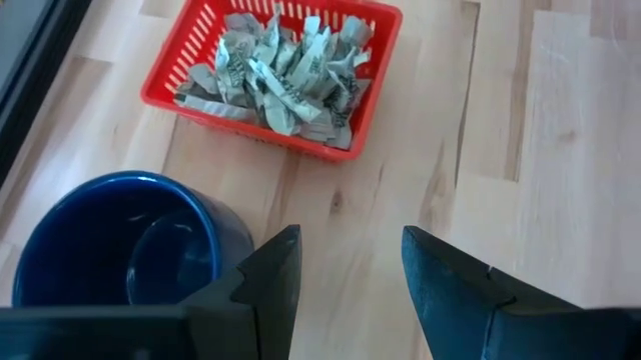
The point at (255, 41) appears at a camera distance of 246 millimeters.
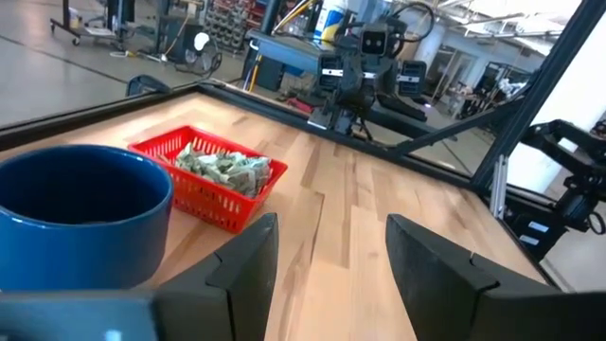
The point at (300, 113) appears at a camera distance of 803 millimeters.
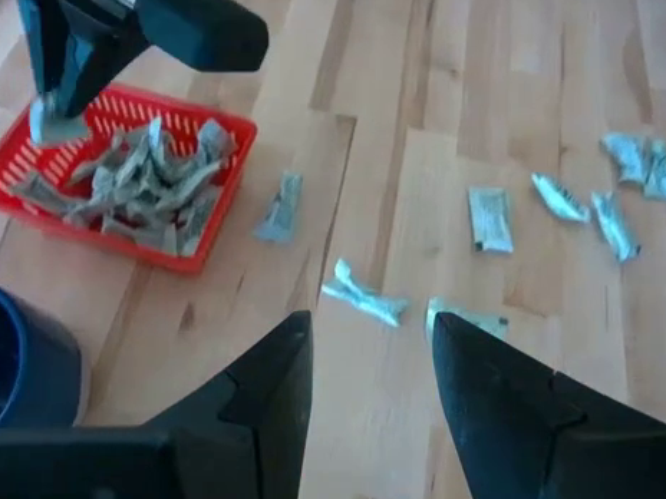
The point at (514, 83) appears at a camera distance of 425 millimeters.
